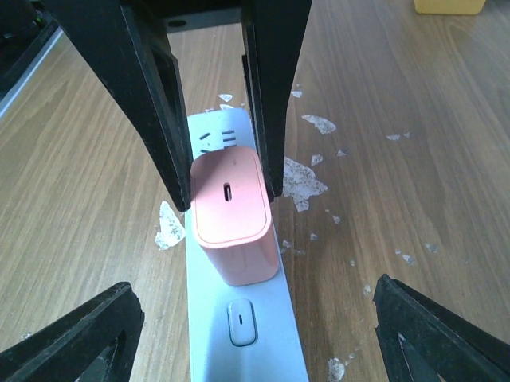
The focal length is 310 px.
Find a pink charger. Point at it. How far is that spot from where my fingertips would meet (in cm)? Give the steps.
Where the fingertips would meet: pixel (257, 299), depth: about 9.6 cm
Pink charger: pixel (233, 220), depth: about 10.7 cm
Ahead = object depth - fingertip depth = 10.7 - 9.6 = 1.1 cm
Right of the fingertips: about -0.8 cm
Down from the fingertips: about -2.3 cm
Total distance = sqrt(ahead^2 + right^2 + down^2) = sqrt(1.1^2 + (-0.8)^2 + (-2.3)^2) = 2.7 cm
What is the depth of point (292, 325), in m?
0.125
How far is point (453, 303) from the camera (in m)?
0.150
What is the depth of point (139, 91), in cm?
9.1
